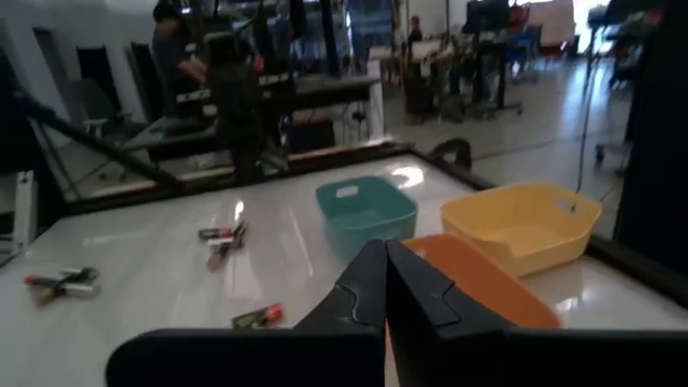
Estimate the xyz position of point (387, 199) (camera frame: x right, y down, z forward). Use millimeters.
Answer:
(58, 6, 495)

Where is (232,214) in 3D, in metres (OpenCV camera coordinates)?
(-0.194, 0.034, 0.598)

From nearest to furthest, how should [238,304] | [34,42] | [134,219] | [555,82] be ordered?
1. [238,304]
2. [134,219]
3. [34,42]
4. [555,82]

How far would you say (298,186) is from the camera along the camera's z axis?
2.249 ft

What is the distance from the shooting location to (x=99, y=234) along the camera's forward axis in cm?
57.8

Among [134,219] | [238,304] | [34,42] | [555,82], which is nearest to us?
[238,304]

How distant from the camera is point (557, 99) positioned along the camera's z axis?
14.938 ft

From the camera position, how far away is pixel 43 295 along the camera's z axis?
40.9 centimetres

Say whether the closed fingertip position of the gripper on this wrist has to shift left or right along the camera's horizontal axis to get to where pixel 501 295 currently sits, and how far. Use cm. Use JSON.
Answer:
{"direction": "right", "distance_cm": 11.2}

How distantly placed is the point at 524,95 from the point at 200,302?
220.55 inches

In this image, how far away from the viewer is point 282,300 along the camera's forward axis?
0.37 m

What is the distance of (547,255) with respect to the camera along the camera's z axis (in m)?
0.34

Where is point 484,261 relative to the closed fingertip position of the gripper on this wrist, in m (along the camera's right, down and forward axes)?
(0.107, 0.039, 0.190)

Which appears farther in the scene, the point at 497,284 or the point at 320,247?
the point at 320,247

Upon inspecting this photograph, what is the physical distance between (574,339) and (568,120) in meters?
4.48

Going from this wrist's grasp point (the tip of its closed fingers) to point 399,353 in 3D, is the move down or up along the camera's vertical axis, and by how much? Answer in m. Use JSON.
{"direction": "down", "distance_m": 0.019}

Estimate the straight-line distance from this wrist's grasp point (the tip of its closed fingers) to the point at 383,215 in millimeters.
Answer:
399

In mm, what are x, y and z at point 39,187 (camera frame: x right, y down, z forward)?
(-558, -13, 631)

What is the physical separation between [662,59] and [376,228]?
1.23 meters

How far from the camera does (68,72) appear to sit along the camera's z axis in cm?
421.2

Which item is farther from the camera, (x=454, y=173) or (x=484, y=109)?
(x=484, y=109)

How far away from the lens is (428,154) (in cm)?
72.4

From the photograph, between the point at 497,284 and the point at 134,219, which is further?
the point at 134,219

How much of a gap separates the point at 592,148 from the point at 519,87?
2503 millimetres

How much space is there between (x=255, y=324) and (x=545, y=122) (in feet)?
13.97

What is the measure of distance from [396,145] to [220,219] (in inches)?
17.40

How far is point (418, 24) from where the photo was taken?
4.76m
